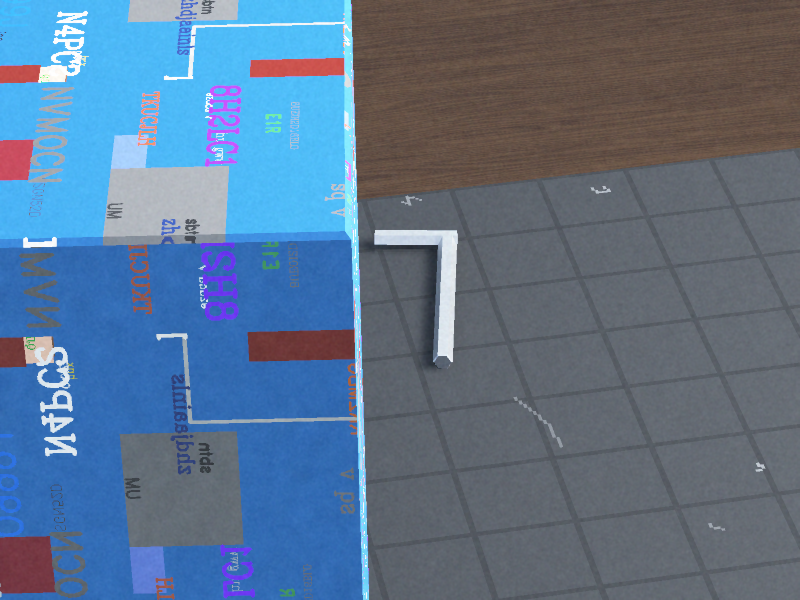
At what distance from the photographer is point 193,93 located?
1.354 ft

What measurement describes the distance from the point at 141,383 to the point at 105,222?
0.076 feet

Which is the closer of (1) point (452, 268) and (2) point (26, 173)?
(2) point (26, 173)

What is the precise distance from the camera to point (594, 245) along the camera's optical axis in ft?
2.338

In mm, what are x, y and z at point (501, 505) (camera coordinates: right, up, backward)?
(21, -43, -634)

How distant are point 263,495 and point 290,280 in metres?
0.035

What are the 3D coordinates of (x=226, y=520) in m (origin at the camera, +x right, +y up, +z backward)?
(-0.023, -0.030, -0.410)

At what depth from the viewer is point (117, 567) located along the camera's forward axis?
16.30 inches

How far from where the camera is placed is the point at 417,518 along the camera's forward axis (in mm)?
631

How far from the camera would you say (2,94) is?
41.3 cm

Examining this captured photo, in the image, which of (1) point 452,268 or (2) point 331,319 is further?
(1) point 452,268

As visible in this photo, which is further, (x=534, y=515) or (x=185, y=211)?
(x=534, y=515)

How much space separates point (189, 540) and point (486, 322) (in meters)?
0.282

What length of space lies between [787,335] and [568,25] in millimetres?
1658

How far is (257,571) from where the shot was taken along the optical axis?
16.34 inches

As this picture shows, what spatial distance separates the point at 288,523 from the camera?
1.346ft

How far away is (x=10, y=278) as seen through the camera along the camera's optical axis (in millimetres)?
387
